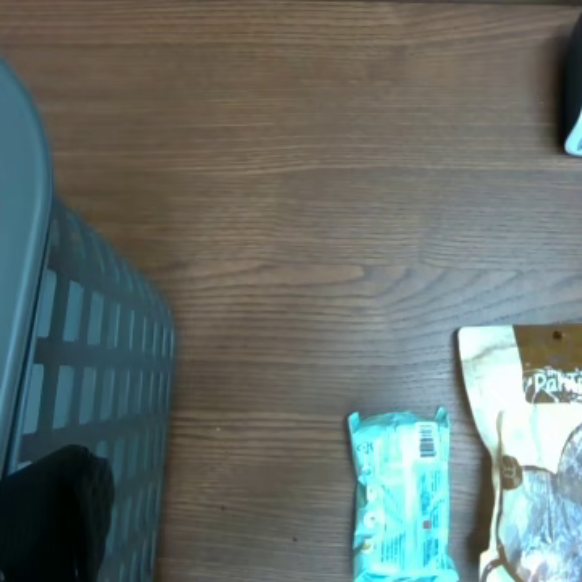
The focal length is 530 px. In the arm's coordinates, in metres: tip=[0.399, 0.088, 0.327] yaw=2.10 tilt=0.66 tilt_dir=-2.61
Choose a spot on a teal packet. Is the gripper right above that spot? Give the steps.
Teal packet: at (400, 442)
Spot straight below the gripper: (353, 419)
Offset right in the image ≈ 0.036 m
Offset up in the image ≈ -0.016 m
Image right, in the arm's axes = (cos(yaw), sin(yaw)) = (cos(2.10), sin(2.10)) = (-0.505, 0.863)
Image up, in the arm's axes = (-sin(yaw), cos(yaw)) = (-0.863, -0.505)
Move = offset right * image right + offset up * image up = 0.036 * (-0.505, 0.863) + (-0.016) * (-0.863, -0.505) = (-0.004, 0.039) m
Target = tip + move = (0.399, 0.088) + (-0.004, 0.039) = (0.395, 0.127) m
Distance to move = sqrt((-0.004)^2 + 0.039^2) = 0.039 m
Lined up (within 0.02 m)? 0.039 >= 0.02, so no
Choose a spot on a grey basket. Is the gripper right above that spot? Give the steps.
Grey basket: at (4, 332)
Spot straight below the gripper: (353, 419)
Offset right in the image ≈ -0.087 m
Offset up in the image ≈ 0.030 m
Image right, in the arm's axes = (cos(yaw), sin(yaw)) = (cos(2.10), sin(2.10)) = (-0.505, 0.863)
Image up, in the arm's axes = (-sin(yaw), cos(yaw)) = (-0.863, -0.505)
Move = offset right * image right + offset up * image up = -0.087 * (-0.505, 0.863) + 0.030 * (-0.863, -0.505) = (0.018, -0.090) m
Target = tip + move = (0.399, 0.088) + (0.018, -0.090) = (0.417, -0.002) m
Distance to move = sqrt(0.018^2 + (-0.090)^2) = 0.092 m
Lined up (within 0.02 m)? 0.092 >= 0.02, so no
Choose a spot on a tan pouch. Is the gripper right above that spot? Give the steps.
Tan pouch: at (561, 379)
Spot straight below the gripper: (353, 419)
Offset right in the image ≈ 0.156 m
Offset up in the image ≈ 0.031 m
Image right, in the arm's axes = (cos(yaw), sin(yaw)) = (cos(2.10), sin(2.10)) = (-0.505, 0.863)
Image up, in the arm's axes = (-sin(yaw), cos(yaw)) = (-0.863, -0.505)
Move = offset right * image right + offset up * image up = 0.156 * (-0.505, 0.863) + 0.031 * (-0.863, -0.505) = (-0.106, 0.119) m
Target = tip + move = (0.399, 0.088) + (-0.106, 0.119) = (0.293, 0.207) m
Distance to move = sqrt((-0.106)^2 + 0.119^2) = 0.159 m
Lined up (within 0.02 m)? 0.159 >= 0.02, so no
